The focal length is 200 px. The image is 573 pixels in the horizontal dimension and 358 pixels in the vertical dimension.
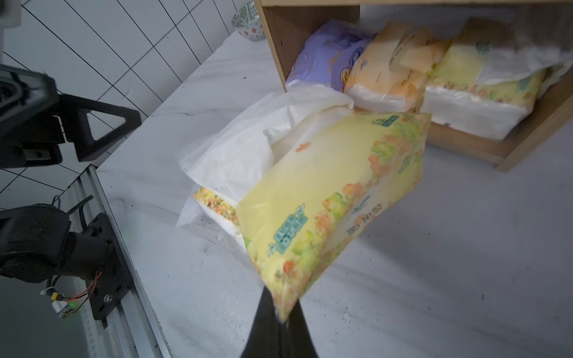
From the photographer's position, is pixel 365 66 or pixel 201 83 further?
pixel 201 83

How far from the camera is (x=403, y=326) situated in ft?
0.665

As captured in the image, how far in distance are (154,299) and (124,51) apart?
55.3 cm

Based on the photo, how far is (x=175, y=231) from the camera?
1.160ft

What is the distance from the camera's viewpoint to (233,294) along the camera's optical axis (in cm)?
27.3

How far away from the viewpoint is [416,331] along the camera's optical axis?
19.8 centimetres

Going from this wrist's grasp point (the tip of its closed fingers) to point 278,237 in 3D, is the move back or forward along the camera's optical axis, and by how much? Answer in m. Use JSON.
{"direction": "back", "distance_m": 0.020}

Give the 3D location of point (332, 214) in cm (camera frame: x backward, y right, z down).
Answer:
(-7.5, 1.9, 1.2)

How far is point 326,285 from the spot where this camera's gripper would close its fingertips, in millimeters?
171

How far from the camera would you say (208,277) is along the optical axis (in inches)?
11.59

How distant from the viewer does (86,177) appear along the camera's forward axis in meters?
0.533

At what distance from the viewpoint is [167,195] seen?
0.402 meters

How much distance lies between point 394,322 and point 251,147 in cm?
22.1

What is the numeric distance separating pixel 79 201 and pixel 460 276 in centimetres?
73.7

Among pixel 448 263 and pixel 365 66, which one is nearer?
pixel 448 263

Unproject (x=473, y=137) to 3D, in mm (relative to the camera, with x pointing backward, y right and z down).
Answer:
(-250, 241, -48)

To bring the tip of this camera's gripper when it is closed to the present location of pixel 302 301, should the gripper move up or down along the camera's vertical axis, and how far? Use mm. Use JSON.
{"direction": "down", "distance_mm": 87}

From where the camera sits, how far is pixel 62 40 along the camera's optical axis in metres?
0.430

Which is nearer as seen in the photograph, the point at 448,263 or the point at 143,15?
the point at 448,263

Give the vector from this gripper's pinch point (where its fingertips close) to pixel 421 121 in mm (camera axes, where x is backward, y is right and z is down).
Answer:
(-6, 71, -78)

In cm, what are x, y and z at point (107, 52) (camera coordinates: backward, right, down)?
(-48.7, -42.0, -28.6)

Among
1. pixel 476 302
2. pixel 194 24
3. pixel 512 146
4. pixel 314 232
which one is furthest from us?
pixel 194 24

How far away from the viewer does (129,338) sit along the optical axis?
0.291 meters

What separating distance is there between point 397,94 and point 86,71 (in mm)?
664

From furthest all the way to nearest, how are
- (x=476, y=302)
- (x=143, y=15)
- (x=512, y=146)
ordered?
(x=143, y=15) → (x=512, y=146) → (x=476, y=302)

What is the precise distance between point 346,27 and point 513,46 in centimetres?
21.0

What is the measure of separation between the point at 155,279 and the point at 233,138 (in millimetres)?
300
